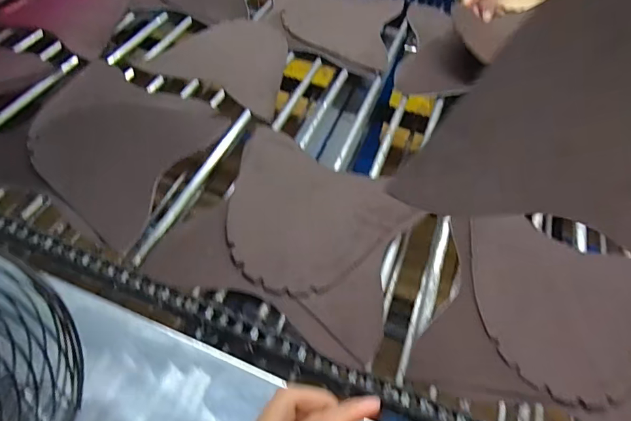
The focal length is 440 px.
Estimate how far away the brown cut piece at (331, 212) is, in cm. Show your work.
Opposite edges: (251, 136), (424, 216)
Physical size: about 25.1 cm
Size in the image = sqrt((424 - 251)^2 + (216 - 136)^2) = 191 px
Depth = focal length * physical size / size in the image = 440 * 25.1 / 191 = 57.8 cm
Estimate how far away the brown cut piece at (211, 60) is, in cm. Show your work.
Opposite edges: (137, 62), (272, 118)
Physical size: about 27.4 cm
Size in the image = sqrt((272 - 137)^2 + (118 - 62)^2) = 146 px
Depth = focal length * physical size / size in the image = 440 * 27.4 / 146 = 82.6 cm
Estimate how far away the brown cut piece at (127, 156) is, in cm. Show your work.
Opposite edges: (203, 101), (95, 237)
Physical size: about 26.2 cm
Size in the image = sqrt((203 - 95)^2 + (237 - 101)^2) = 174 px
Depth = focal length * physical size / size in the image = 440 * 26.2 / 174 = 66.3 cm
